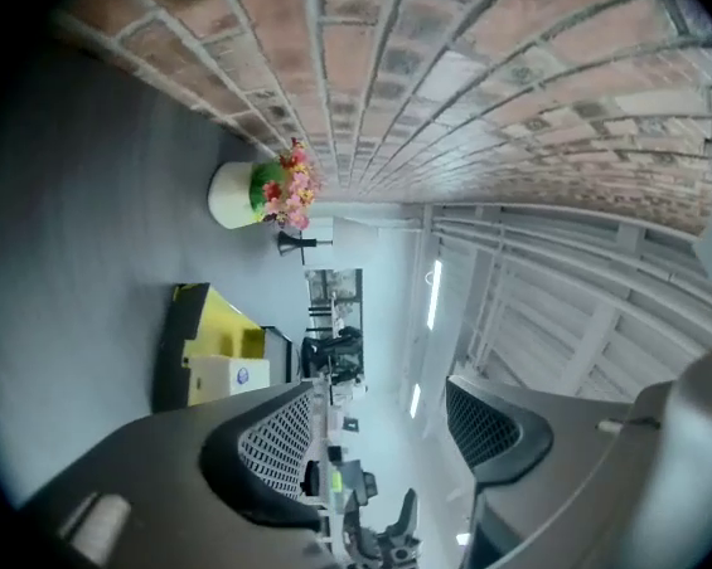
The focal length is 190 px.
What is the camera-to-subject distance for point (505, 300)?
194.3 centimetres

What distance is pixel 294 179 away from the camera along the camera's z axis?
0.258m

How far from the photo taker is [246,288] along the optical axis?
0.437 metres

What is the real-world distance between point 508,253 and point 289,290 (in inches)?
76.84

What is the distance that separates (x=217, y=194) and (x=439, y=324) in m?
4.004

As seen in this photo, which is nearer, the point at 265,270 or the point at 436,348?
the point at 265,270

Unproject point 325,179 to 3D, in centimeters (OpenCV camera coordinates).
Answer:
(-18.1, -59.7, 99.8)

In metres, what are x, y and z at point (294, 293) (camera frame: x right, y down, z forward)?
(-0.284, 0.043, 0.859)

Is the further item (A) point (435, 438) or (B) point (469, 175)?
(A) point (435, 438)

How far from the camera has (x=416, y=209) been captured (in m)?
3.638

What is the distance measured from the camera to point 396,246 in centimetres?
392.8

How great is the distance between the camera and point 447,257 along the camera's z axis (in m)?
3.314

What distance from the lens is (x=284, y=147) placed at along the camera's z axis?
0.447 meters

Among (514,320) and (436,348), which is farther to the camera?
(436,348)

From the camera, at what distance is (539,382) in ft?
4.460

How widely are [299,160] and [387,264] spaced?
3.908 m

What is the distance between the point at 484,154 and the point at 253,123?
546 mm
